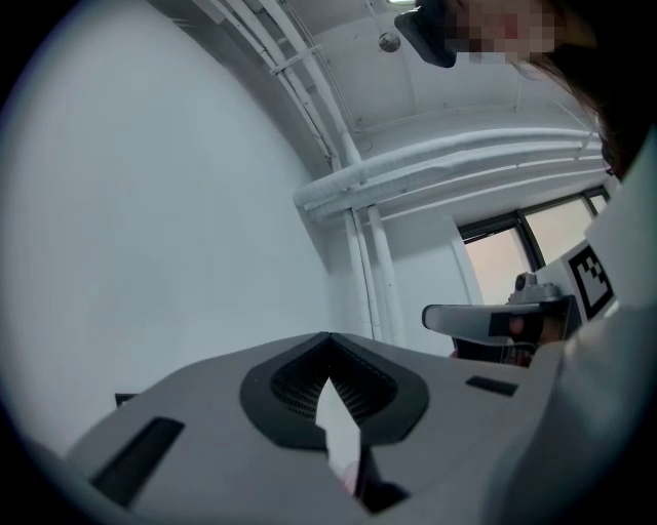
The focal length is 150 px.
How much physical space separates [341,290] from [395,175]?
0.979 m

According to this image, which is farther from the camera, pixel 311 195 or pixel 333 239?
pixel 333 239

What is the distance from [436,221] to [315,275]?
1.058m

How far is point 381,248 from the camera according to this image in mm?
1016

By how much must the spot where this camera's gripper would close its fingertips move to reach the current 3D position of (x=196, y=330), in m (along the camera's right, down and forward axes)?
(-0.376, 0.145, 0.220)

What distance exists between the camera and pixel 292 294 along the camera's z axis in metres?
0.796

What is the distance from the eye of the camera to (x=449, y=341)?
32.29 inches

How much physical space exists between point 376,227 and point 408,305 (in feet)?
1.999

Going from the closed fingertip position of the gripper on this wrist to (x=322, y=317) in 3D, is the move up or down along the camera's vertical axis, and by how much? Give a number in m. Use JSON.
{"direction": "down", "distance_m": 0.353}

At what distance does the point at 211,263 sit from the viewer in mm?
429

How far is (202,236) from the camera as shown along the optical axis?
1.352ft

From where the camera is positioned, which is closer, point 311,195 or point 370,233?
point 311,195

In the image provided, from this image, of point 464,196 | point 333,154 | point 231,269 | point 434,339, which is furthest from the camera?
point 333,154

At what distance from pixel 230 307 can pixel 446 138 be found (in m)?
1.424

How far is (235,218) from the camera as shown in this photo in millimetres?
554

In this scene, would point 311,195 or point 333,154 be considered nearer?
point 311,195

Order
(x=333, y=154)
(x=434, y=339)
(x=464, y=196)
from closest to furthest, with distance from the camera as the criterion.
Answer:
(x=434, y=339) < (x=464, y=196) < (x=333, y=154)

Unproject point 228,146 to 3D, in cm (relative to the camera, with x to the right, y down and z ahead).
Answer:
(-47.0, -53.1, 55.1)

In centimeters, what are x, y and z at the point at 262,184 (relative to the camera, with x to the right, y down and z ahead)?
(-36.3, -41.2, 75.6)

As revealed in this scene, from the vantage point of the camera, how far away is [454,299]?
88.9 cm

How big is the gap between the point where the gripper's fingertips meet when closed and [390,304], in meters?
0.871

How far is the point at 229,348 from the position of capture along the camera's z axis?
40.7cm

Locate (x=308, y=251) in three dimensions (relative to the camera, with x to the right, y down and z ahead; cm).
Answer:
(-14.6, -5.5, 108.7)

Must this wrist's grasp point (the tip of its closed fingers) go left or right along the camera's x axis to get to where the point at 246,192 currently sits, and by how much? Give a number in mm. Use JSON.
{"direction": "left", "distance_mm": 389}

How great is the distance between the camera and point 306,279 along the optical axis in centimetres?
97.3

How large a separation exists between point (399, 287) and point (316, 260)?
65.7cm

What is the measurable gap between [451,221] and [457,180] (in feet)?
1.267
